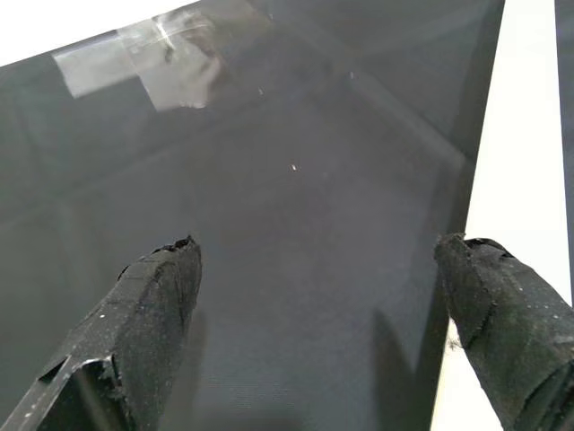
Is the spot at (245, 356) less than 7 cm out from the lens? no
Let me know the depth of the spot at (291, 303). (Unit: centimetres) 16.1 cm from the camera.
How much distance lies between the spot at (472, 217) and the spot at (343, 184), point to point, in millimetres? Estimated: 66 mm.
